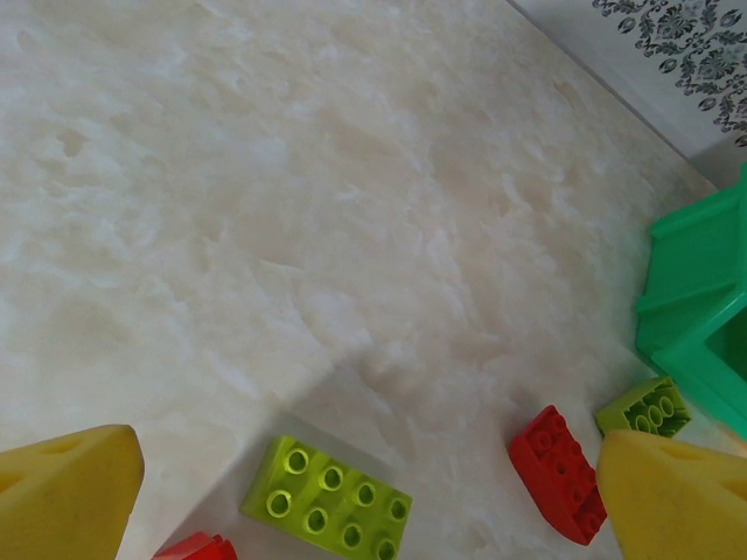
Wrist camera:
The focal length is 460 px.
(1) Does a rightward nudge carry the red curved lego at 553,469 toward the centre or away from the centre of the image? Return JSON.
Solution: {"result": "away from the centre"}
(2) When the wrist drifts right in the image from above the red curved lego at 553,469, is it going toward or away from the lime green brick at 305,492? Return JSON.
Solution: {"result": "away from"}
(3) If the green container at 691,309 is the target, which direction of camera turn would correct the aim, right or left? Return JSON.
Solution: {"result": "right"}
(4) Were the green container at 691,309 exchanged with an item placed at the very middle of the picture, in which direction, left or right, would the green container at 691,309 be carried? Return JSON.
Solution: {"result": "left"}
